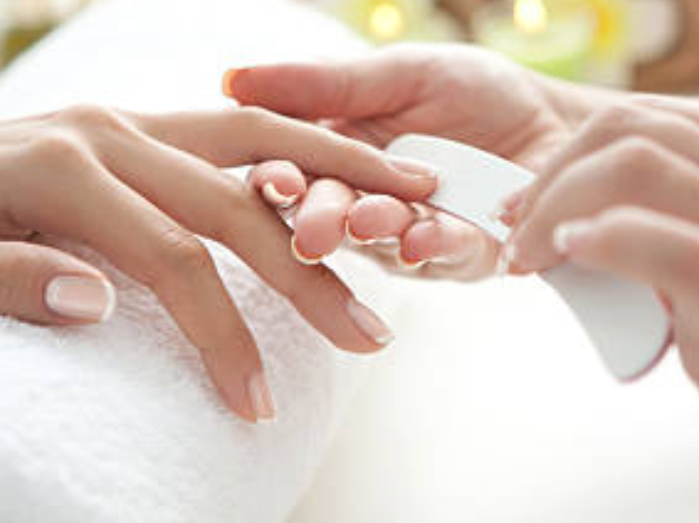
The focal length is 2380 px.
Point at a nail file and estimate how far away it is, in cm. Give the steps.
Location: (579, 287)
Edge pixels: (401, 136), (660, 358)
Size in the image = √((660 - 401)² + (358 - 136)²) = 341 px
Actual size ≈ 9.3 cm
Distance from the camera = focal length · actual size / size in the image = 2380 · 9.3 / 341 = 64.9 cm
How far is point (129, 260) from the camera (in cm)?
74.1
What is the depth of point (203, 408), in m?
0.71
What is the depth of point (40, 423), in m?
0.67
